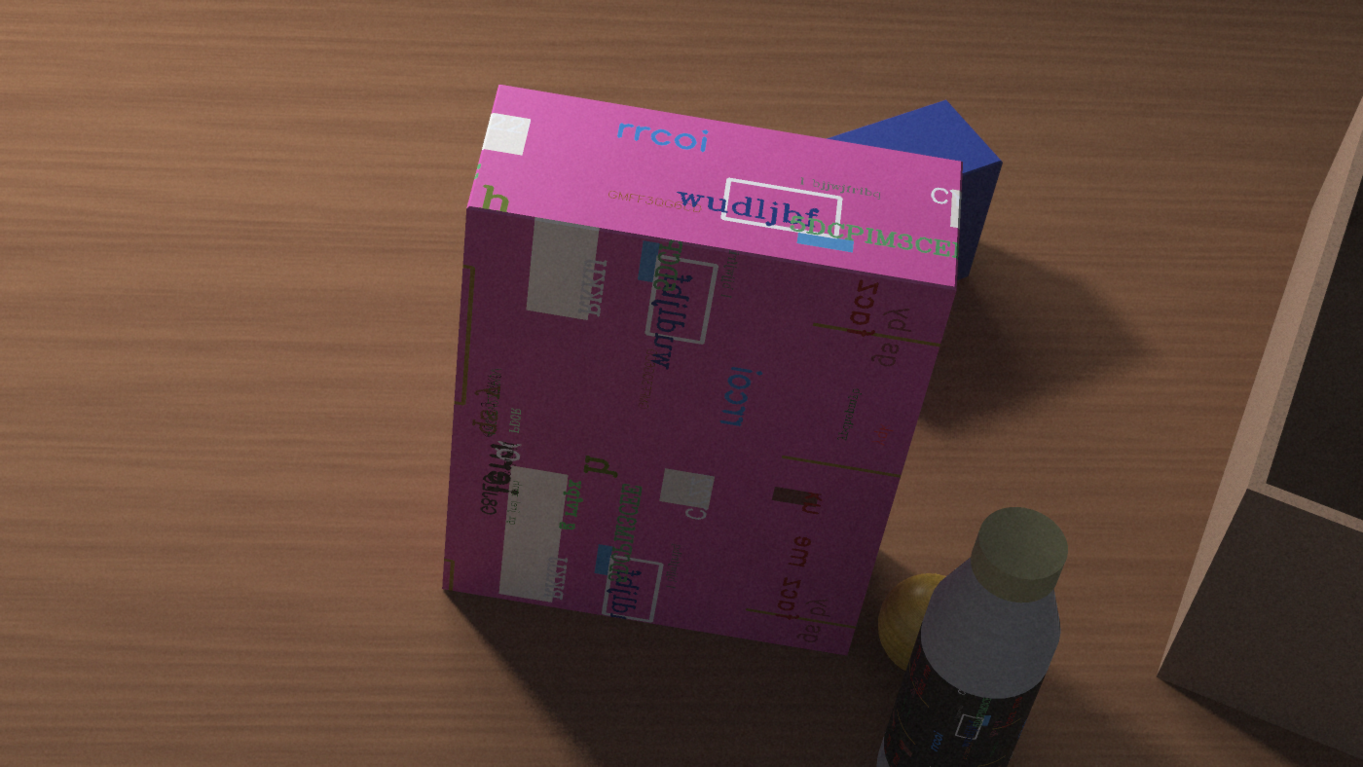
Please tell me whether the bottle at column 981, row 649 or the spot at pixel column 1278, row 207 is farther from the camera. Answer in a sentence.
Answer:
Looking at the bottle at column 981, row 649 and the spot at pixel column 1278, row 207, the one further back is the spot at pixel column 1278, row 207.
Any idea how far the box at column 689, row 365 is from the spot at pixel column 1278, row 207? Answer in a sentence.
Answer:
Measured in 3D, the distance from the box at column 689, row 365 to the spot at pixel column 1278, row 207 is 17.0in.
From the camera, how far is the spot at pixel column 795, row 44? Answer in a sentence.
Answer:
The camera is separated from the spot at pixel column 795, row 44 by 44.6in.
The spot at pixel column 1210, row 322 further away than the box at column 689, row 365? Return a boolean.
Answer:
True
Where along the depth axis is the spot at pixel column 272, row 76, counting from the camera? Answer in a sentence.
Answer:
The spot at pixel column 272, row 76 is at a depth of 42.3in.
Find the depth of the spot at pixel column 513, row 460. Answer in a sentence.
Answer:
The z-distance from the camera to the spot at pixel column 513, row 460 is 32.6in.
